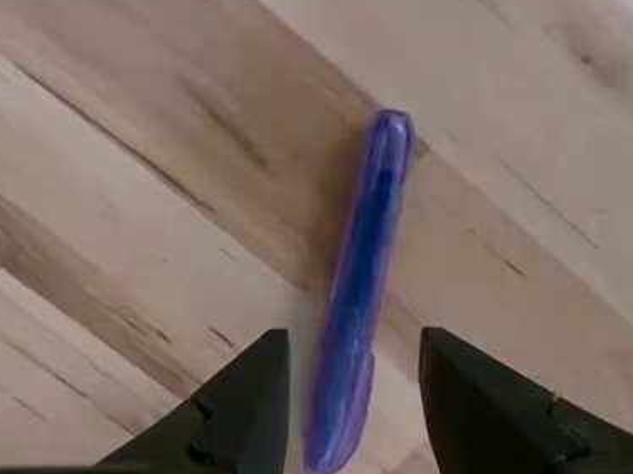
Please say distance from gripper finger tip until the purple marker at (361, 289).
0.018 meters, roughly.
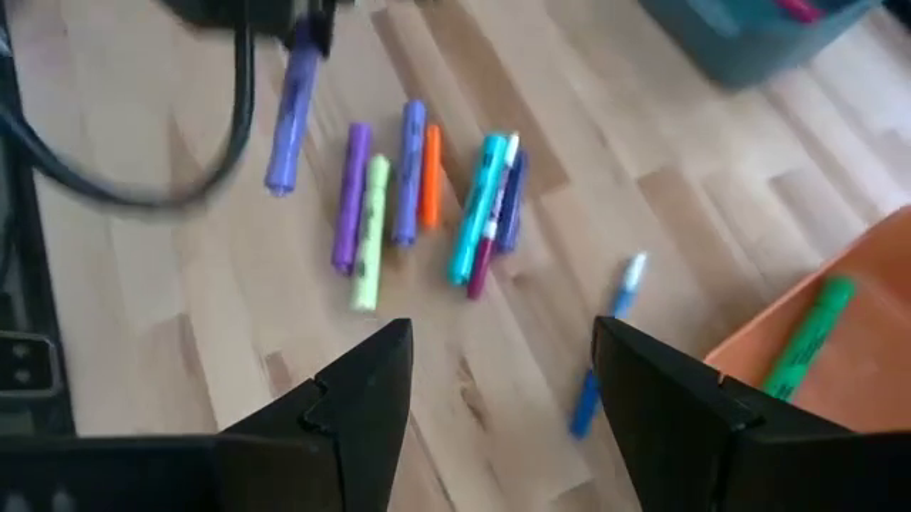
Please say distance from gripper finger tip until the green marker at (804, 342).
0.290 meters, roughly.
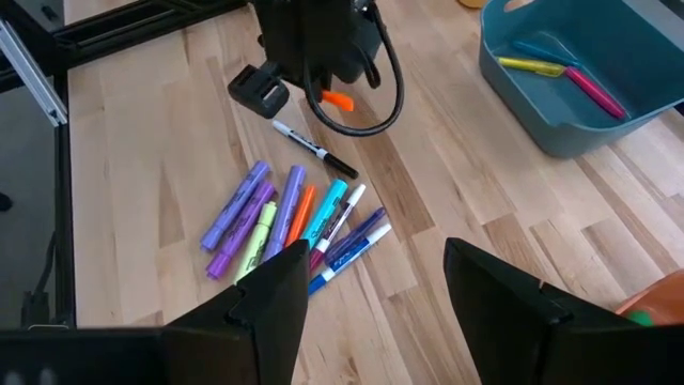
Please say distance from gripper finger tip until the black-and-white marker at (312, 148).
0.329 meters, roughly.
